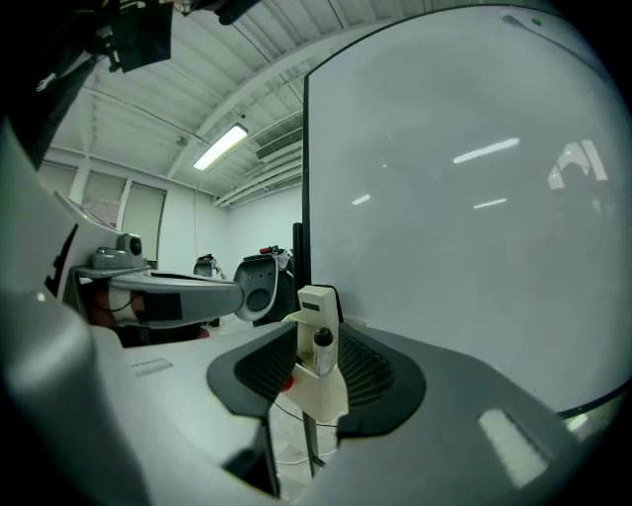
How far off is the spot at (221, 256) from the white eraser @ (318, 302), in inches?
around 150.1 inches
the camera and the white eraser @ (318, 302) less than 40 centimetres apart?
yes
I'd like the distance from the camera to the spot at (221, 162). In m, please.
around 2.139 metres
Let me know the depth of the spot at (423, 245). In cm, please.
around 16.0 centimetres
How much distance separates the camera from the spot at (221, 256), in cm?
around 321.8 centimetres
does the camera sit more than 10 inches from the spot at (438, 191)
no
